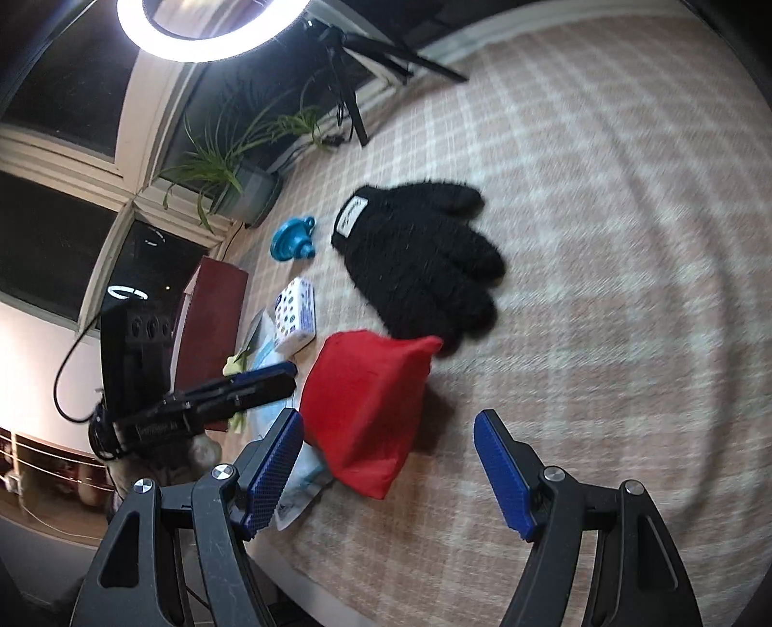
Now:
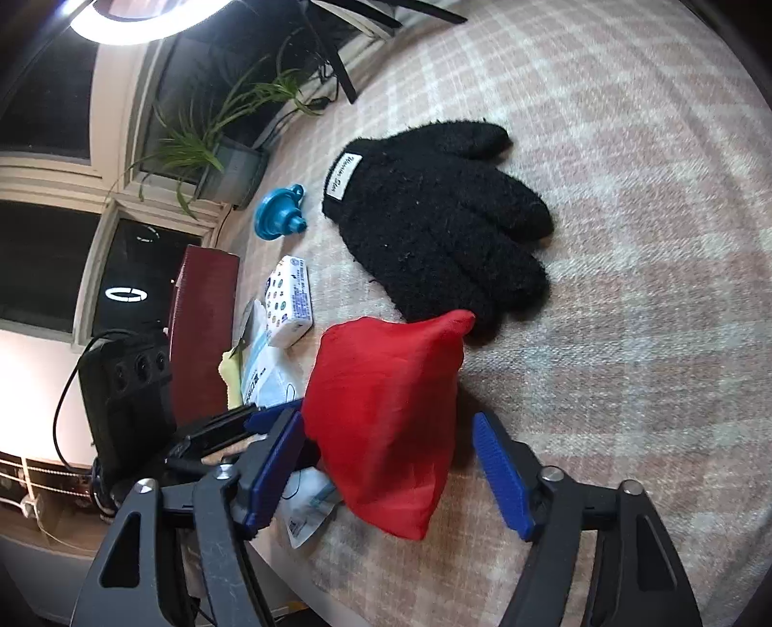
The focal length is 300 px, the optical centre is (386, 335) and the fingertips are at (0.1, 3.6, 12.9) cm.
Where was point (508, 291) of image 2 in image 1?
[465, 316]
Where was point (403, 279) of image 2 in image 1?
[391, 304]
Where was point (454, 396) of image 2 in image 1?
[422, 393]
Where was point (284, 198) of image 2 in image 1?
[299, 228]
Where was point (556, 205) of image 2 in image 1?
[508, 254]
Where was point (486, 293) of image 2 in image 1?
[449, 318]
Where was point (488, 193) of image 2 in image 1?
[458, 243]
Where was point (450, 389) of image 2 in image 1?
[420, 389]
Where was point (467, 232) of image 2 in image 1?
[440, 272]
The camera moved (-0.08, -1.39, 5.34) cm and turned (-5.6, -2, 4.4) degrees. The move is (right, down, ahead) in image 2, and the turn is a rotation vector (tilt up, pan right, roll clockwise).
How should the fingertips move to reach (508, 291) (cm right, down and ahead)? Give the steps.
Match in image 1: (465, 316)
Lens distortion: too large to triangulate
Depth ≈ 12.7 cm
Right of the camera ≈ 5.5 cm
Down from the camera ≈ -2.0 cm
Offset = (right, down, depth) − fingertips = (5.5, -2.0, 12.7) − (0.1, 3.6, 12.9) = (5.4, -5.6, -0.2) cm
Is that point where the fingertips would close? no
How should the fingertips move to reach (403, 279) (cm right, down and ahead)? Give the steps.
Match in image 1: (391, 304)
Lens distortion: small
With the camera's turn undone = (391, 304) rotated by (5.6, 2, -4.4) degrees = (398, 273)
Disparity in y = 273 − 279 = -6 px, too small to triangulate
Depth ≈ 16.8 cm
Right of the camera = (x − centre x) × depth / focal length = (403 − 386) × 16.8 / 300 = 1.0 cm
Down from the camera = (y − centre y) × depth / focal length = (279 − 335) × 16.8 / 300 = -3.1 cm
Offset = (right, down, depth) − fingertips = (1.0, -3.1, 16.8) − (0.1, 3.6, 12.9) = (0.9, -6.7, 3.9) cm
Is that point where the fingertips would close? no
